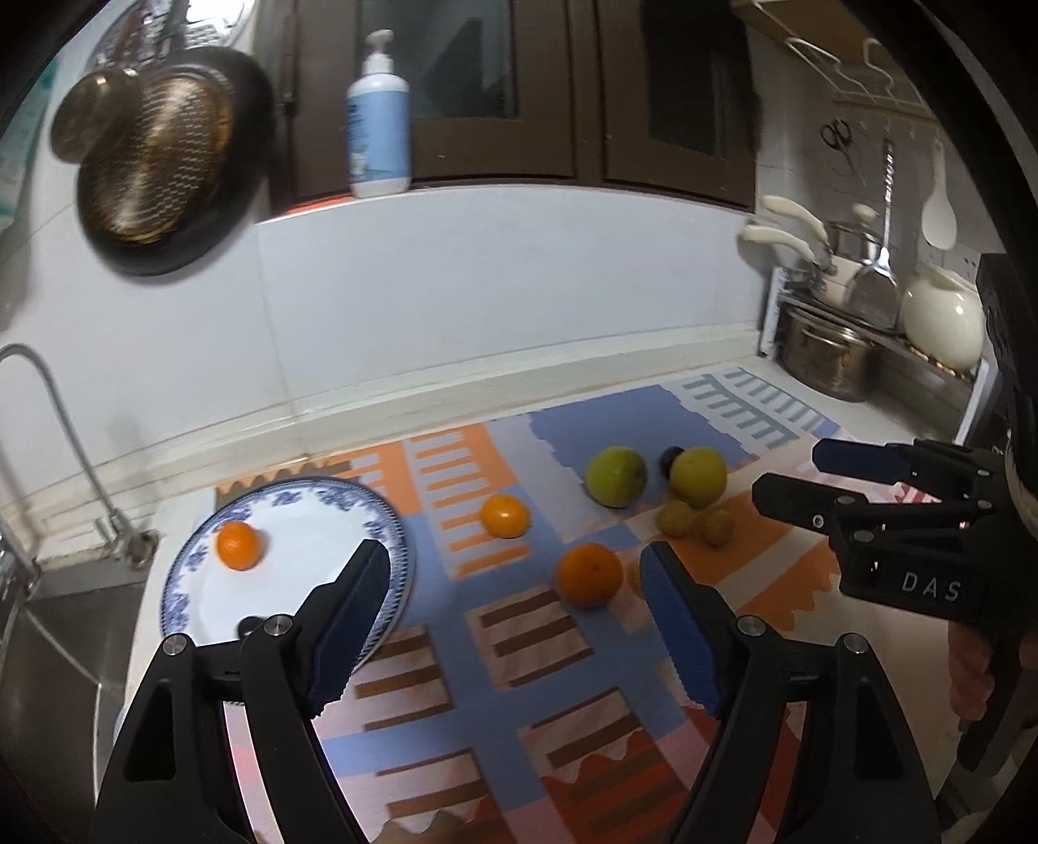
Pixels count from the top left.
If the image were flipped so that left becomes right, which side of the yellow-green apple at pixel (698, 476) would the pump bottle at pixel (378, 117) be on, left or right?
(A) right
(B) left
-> A
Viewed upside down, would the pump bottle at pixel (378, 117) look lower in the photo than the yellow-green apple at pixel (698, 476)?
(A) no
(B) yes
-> B
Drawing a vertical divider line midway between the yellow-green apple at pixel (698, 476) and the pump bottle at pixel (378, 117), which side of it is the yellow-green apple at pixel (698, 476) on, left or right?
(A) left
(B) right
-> B
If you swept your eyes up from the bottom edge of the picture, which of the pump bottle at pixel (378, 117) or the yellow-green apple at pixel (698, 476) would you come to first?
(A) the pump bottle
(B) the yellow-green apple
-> B
